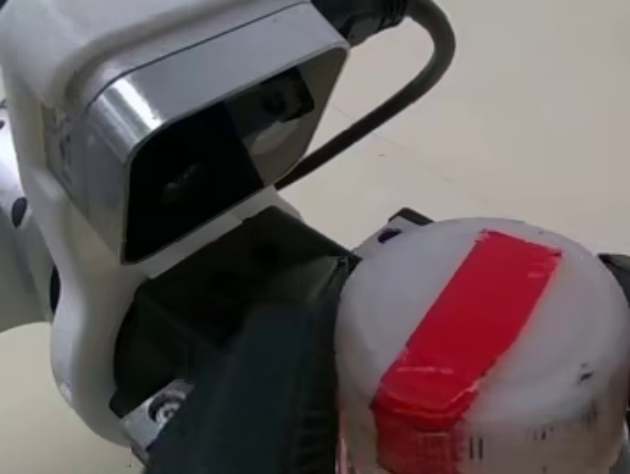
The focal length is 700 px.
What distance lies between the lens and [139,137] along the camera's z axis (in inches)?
3.76

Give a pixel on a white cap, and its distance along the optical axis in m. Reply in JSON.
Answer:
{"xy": [481, 362], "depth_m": 0.077}

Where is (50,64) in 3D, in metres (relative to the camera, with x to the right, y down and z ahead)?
(-0.035, -0.023, 0.098)

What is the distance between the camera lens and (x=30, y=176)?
0.395ft

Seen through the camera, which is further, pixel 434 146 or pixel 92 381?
pixel 434 146

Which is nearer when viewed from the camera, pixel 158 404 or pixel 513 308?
pixel 513 308

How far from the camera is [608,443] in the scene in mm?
79

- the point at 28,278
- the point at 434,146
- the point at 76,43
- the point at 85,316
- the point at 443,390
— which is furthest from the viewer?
the point at 434,146

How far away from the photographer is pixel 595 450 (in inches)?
3.06

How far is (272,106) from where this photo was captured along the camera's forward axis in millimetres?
115

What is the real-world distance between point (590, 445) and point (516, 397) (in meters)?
0.012

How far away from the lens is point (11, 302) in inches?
8.03

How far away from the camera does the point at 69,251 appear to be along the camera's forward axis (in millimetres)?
129

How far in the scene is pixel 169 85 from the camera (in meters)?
0.098

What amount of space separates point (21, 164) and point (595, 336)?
0.309 feet

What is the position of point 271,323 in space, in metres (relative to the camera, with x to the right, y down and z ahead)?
(-0.005, 0.009, 0.077)

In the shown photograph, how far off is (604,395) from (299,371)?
0.116 feet
